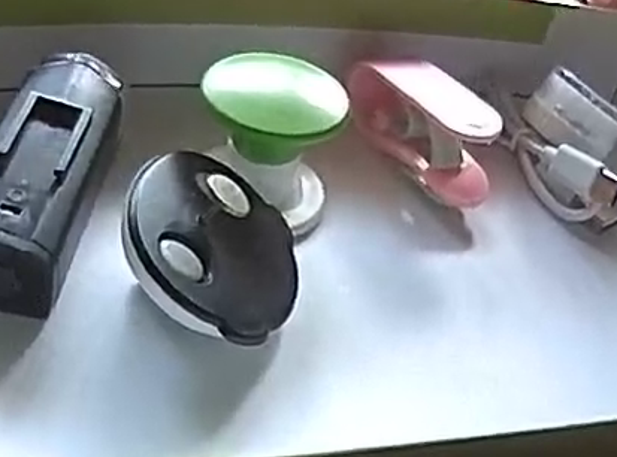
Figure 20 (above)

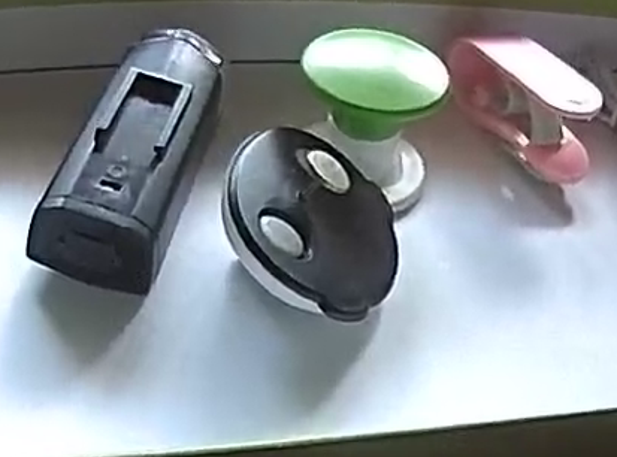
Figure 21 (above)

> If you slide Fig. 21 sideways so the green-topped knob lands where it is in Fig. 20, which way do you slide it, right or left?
left
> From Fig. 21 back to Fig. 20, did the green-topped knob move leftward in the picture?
yes
